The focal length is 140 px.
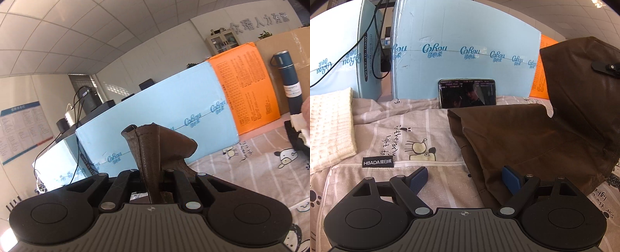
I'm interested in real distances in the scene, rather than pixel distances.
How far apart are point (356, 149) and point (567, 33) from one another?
6.324 m

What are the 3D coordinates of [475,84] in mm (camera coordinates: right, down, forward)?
(26, -119, 340)

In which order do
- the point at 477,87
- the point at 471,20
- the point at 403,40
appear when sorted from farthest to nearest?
the point at 477,87
the point at 471,20
the point at 403,40

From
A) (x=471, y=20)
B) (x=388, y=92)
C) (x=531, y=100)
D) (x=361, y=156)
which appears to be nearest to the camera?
(x=361, y=156)

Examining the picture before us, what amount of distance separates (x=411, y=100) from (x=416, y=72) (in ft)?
0.201

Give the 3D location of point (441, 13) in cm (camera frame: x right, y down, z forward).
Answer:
(-5.0, -24.4, 21.7)

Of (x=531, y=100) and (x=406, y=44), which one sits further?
(x=531, y=100)

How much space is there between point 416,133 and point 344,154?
121 millimetres

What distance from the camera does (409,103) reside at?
0.283 metres

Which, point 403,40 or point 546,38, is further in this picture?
point 546,38

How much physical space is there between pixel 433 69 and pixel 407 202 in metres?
0.277

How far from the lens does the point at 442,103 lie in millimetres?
306

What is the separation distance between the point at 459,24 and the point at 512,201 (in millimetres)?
328

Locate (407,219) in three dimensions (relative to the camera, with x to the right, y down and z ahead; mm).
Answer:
(-26, 38, 52)

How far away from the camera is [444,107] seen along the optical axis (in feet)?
1.017

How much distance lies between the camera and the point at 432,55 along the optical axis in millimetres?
262

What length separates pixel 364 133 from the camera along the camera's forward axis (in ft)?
0.649

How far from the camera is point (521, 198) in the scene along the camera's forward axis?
6.9 centimetres

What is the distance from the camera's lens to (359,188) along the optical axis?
7.2cm

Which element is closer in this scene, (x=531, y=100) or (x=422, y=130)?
(x=422, y=130)

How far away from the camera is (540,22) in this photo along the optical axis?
3.432 m

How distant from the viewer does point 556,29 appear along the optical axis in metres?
3.538

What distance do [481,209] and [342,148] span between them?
191 millimetres
